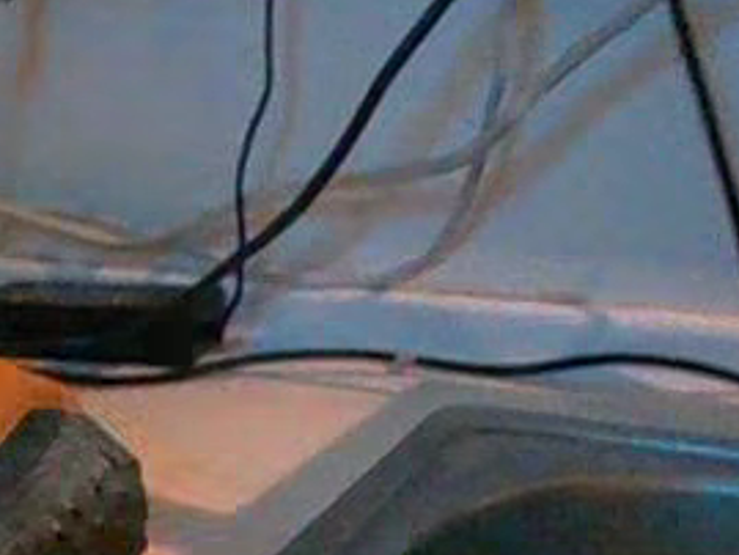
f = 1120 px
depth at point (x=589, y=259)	540 mm.
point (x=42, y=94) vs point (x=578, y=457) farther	Point (x=42, y=94).
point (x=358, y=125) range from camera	478 mm.
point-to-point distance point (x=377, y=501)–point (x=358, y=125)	163 mm.
